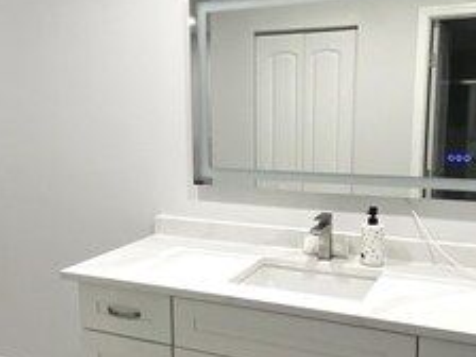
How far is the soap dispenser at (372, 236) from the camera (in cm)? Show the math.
Endpoints: (372, 205), (372, 267)
Real size ≈ 20.9 cm
Size in the image = 267 − 205 = 62 px
Focal length ≈ 560 px
Depth = focal length × real size / size in the image = 560 × 20.9 / 62 = 188.8 cm
